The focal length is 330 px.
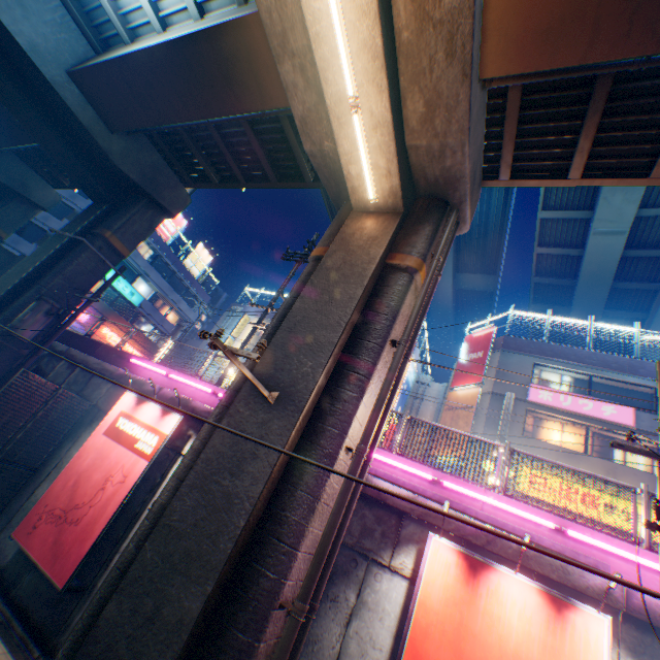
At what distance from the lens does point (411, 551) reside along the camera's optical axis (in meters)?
6.62

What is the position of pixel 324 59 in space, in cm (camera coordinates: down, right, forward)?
(-552, -12, 673)

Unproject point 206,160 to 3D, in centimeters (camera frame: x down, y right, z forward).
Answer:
(-764, -555, 1487)

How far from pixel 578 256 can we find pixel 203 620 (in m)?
33.1

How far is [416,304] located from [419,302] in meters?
0.09

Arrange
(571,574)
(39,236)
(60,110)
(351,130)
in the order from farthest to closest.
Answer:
(39,236) > (60,110) > (351,130) > (571,574)

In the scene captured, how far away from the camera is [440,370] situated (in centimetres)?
5034

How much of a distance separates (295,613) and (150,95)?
14.8 metres

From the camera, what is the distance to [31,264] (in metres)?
13.6

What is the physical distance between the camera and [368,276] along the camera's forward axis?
7.75m

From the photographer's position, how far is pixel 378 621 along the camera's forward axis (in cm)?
616

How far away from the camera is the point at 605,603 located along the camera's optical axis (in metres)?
5.48

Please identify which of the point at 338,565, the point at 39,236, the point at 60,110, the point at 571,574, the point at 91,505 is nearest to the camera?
the point at 571,574

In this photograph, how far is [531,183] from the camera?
9719mm

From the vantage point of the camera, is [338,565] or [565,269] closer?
[338,565]

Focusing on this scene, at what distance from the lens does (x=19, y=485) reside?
10.1 m

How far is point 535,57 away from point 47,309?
15.7 metres

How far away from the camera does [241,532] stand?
5203 millimetres

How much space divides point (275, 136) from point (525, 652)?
589 inches

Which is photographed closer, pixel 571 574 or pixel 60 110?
pixel 571 574

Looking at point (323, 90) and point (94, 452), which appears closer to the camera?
point (323, 90)

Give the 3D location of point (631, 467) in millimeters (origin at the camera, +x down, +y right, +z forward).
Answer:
(6359, 13932, 15242)

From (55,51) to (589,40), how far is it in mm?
15930
